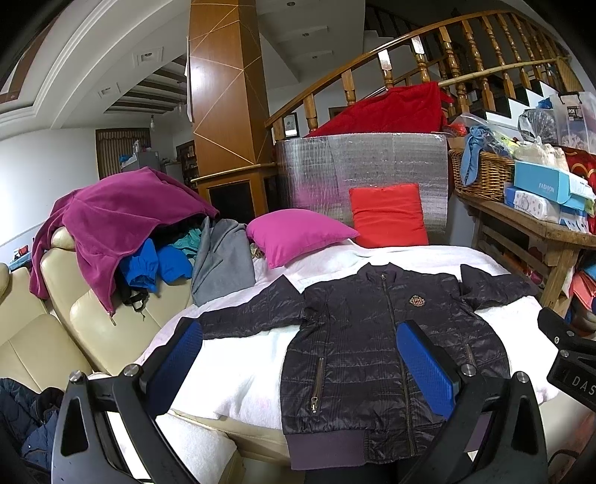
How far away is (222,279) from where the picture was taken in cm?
83.5

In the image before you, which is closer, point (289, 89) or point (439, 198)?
point (439, 198)

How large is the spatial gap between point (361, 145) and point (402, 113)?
0.326 m

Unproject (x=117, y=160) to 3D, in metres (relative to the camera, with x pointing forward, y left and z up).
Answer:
(3.081, 3.451, 1.805)

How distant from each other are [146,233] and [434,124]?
1458 millimetres

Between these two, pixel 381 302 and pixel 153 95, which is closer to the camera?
pixel 381 302

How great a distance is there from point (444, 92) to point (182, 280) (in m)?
1.693

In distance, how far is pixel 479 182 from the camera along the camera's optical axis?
728mm

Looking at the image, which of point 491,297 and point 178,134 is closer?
point 491,297

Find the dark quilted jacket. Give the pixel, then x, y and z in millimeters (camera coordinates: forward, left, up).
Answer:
(376, 346), at (454, -175, -204)

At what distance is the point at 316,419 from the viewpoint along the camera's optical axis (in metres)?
0.322

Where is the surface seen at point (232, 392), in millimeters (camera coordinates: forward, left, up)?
(412, 140, -298)

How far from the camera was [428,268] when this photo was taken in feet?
2.541

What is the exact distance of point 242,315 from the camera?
63.5 centimetres

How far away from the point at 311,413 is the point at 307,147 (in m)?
1.239

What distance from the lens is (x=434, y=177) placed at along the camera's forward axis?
1.077m

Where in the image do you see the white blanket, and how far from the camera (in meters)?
(238, 365), 0.485 meters

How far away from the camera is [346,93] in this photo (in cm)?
110.0

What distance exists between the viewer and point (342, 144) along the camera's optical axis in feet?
3.775
